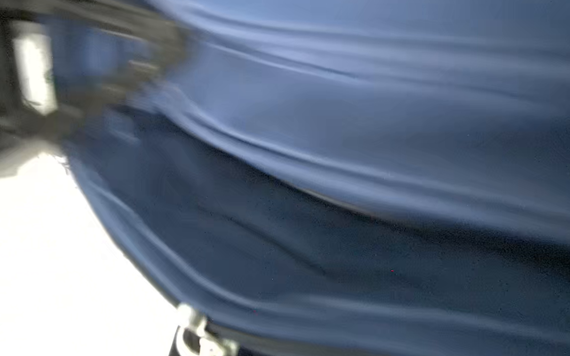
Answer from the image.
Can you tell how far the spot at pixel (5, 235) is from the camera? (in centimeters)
21.0 cm
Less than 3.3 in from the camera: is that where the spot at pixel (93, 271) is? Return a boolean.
false
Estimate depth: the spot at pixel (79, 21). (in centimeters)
9.6 cm
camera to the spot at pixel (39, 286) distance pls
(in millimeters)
204 mm
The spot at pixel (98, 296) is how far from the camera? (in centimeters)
19.4 cm
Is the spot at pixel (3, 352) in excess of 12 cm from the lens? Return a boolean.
true
